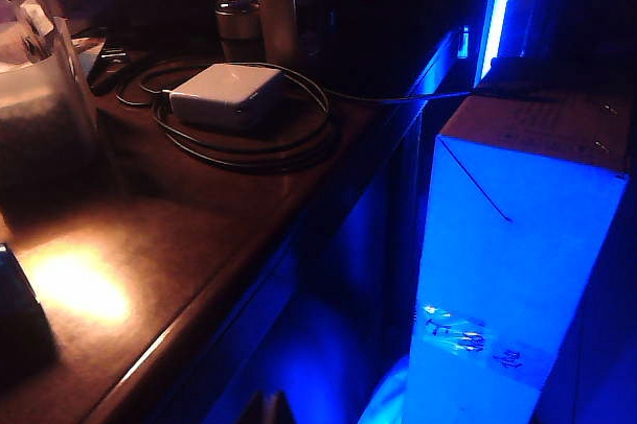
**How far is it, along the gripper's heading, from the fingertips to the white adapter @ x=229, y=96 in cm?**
33.6

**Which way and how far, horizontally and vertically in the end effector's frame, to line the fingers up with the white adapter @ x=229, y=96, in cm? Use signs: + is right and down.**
[-7.0, 4.4]

